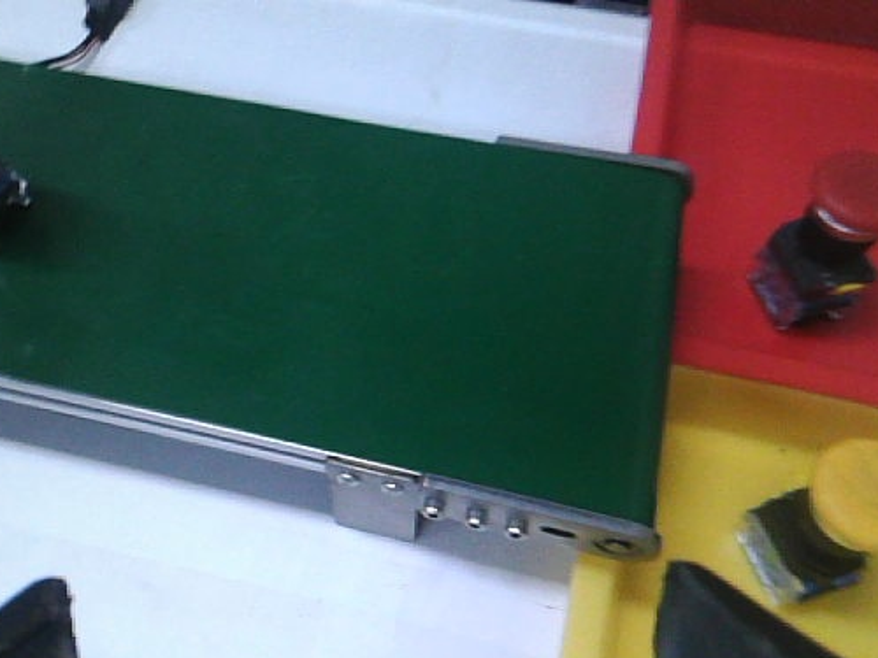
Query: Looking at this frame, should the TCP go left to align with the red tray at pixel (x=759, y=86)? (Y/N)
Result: N
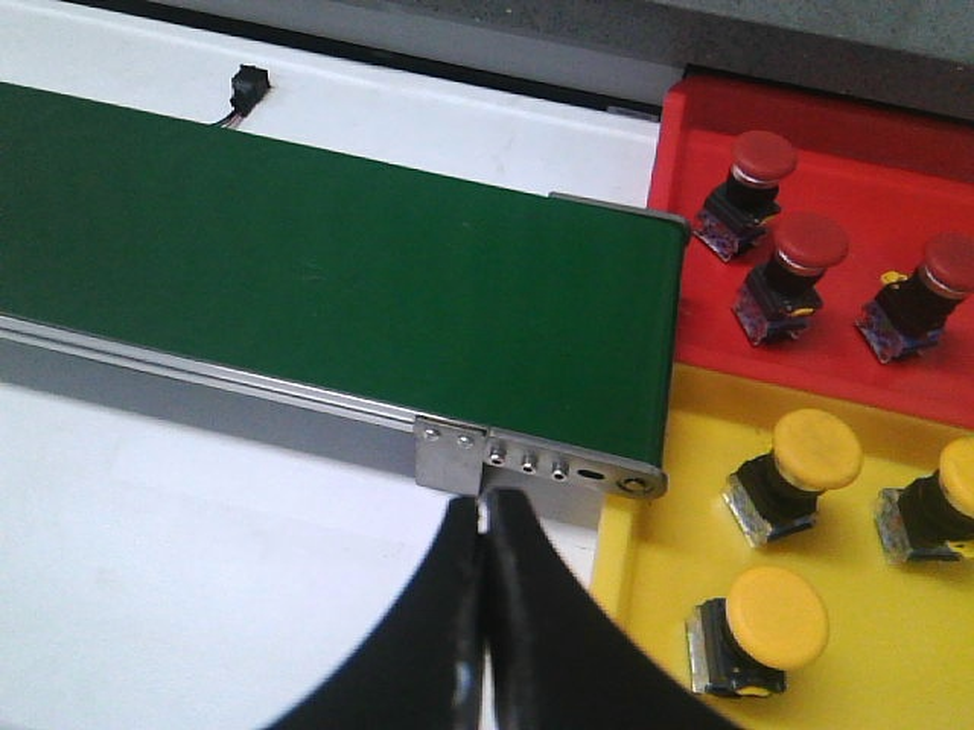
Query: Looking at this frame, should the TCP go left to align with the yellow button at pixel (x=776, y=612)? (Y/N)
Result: N
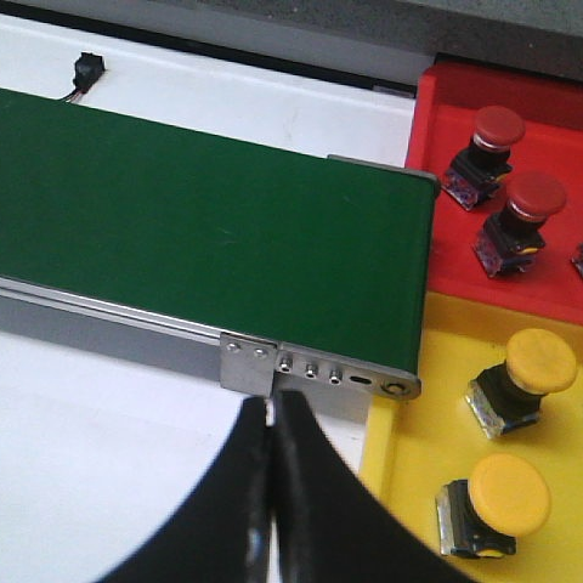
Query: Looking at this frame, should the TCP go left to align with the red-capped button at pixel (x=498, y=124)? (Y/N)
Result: N
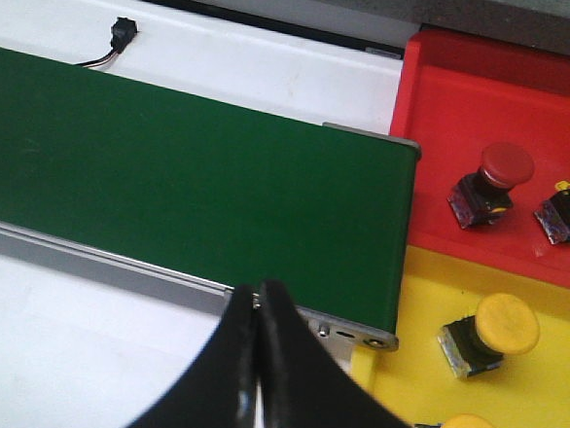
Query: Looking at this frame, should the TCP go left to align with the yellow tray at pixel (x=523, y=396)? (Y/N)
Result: N
